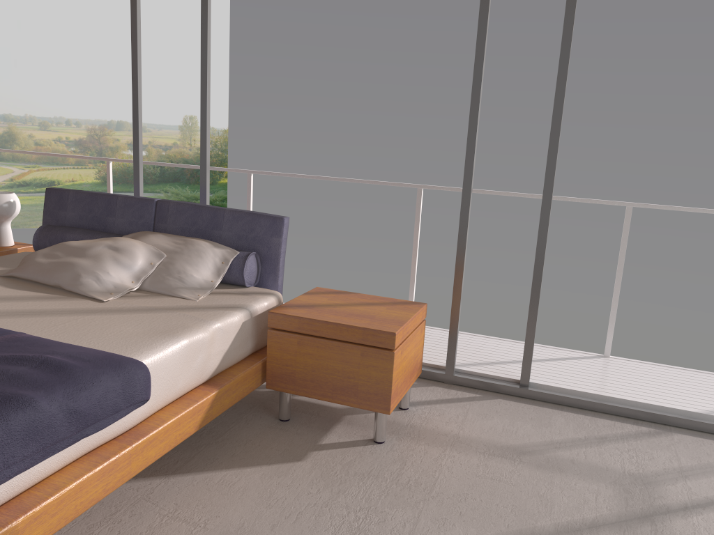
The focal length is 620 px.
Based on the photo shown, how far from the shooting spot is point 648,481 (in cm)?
269

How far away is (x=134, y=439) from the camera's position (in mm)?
2169

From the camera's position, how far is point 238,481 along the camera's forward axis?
2.50 metres

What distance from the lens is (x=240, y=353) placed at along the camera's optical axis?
9.47 feet

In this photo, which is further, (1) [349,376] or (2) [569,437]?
(2) [569,437]

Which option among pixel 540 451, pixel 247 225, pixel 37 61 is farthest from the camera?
pixel 37 61

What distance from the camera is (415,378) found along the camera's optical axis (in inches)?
125

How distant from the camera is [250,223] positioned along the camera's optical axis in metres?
3.40

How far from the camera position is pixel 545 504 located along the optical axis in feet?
8.08

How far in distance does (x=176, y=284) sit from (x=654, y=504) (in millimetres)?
2346

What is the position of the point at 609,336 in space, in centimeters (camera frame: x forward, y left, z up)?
(400, -163, -45)

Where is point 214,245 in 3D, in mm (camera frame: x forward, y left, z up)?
(3287, 758, 117)

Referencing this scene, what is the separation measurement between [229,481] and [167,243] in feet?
4.50

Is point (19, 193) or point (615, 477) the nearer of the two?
point (615, 477)

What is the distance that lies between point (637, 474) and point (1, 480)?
8.12ft

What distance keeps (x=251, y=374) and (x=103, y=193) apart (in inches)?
65.4

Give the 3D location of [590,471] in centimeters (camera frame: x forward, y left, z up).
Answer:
(273, -103, -90)

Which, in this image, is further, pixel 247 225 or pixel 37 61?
pixel 37 61

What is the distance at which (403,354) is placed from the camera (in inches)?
112

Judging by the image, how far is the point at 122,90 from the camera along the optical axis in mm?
21348

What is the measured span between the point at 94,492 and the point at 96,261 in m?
1.40

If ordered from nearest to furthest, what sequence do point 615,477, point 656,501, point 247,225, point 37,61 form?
point 656,501, point 615,477, point 247,225, point 37,61

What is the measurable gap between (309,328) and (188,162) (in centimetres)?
2147
